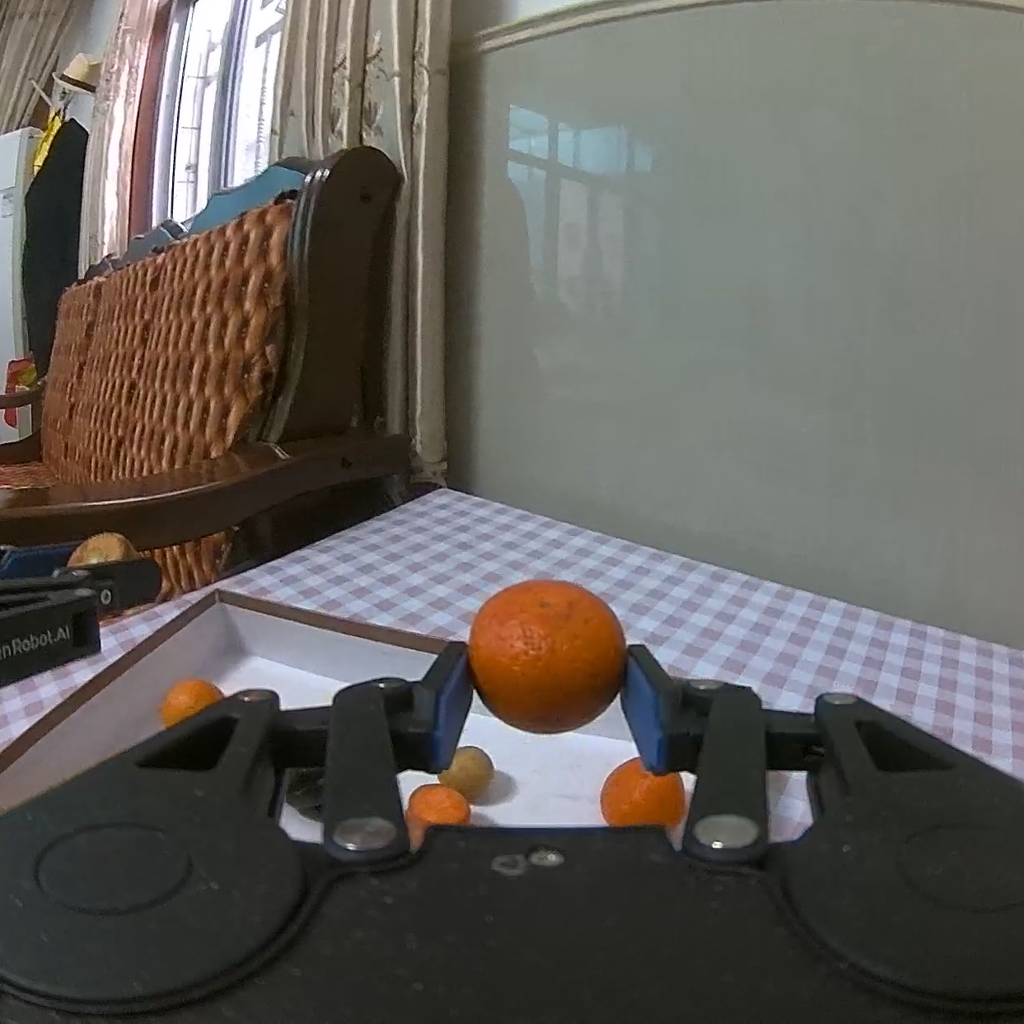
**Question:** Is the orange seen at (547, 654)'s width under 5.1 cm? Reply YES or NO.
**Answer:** YES

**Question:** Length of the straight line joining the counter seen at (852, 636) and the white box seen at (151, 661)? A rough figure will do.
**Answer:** 47 cm

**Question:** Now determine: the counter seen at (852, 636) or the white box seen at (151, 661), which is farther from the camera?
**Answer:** the counter

